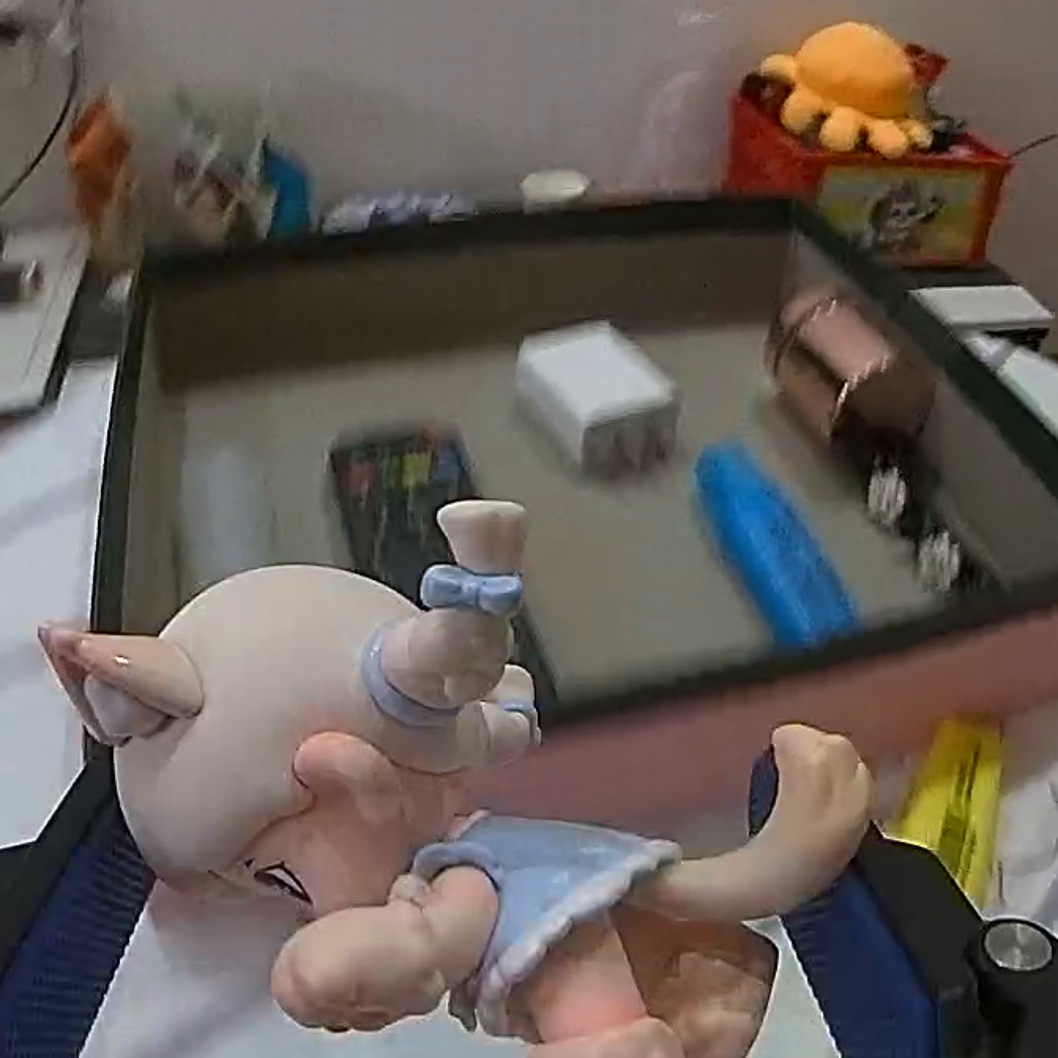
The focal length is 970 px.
### To pick up the white charger, how wide is it across? Measure in cm.
6.4 cm

### Which lies at a shorter distance from the camera: the blue highlighter or the pale doll figurine?
the pale doll figurine

### Quick one: depth of the white charger? Measure in cm.
32.1 cm

